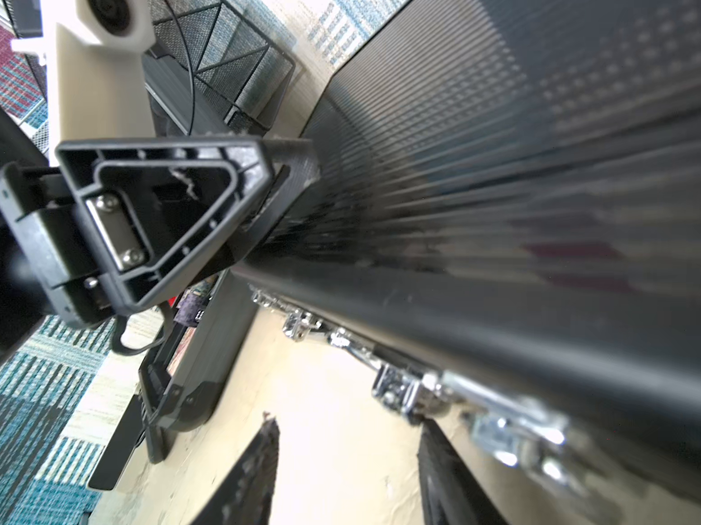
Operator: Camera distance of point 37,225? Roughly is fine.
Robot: 0.12 meters.
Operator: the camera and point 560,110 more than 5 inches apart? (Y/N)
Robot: N.
